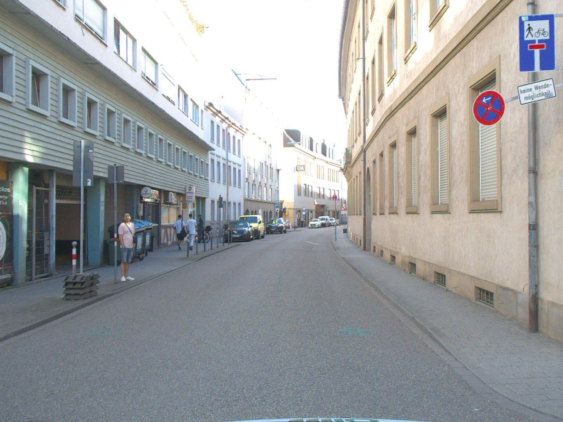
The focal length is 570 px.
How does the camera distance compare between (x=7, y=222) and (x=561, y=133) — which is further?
(x=7, y=222)

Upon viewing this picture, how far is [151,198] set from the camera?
27268mm

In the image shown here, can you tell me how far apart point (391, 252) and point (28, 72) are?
11964mm

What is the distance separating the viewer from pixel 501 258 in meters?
9.20

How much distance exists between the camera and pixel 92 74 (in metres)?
19.1

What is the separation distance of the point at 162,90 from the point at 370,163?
452 inches

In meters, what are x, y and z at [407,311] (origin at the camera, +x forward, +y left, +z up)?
(9.71, -2.17, -1.65)

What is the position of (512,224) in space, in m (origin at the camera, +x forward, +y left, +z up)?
(8.73, -3.61, -0.20)

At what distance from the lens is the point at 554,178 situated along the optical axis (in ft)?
23.9

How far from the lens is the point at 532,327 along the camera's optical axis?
775cm

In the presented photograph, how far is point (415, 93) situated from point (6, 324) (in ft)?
36.1

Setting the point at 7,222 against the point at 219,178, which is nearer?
the point at 7,222

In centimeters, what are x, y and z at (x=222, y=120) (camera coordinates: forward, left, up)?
(4838, 499, 729)

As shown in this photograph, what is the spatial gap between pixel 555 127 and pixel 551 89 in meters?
0.94

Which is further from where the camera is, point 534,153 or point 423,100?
point 423,100

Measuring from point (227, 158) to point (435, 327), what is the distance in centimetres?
4309

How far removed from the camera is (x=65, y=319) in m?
9.66

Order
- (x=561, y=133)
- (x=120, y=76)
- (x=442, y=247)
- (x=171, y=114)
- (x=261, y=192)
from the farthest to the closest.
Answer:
(x=261, y=192) → (x=171, y=114) → (x=120, y=76) → (x=442, y=247) → (x=561, y=133)

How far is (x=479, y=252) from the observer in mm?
10296

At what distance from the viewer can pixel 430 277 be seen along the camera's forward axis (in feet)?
44.9

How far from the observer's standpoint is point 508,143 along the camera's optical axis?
8.84 meters

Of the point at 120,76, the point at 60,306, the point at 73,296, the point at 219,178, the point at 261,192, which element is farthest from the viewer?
the point at 261,192

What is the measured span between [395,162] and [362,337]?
40.0 feet
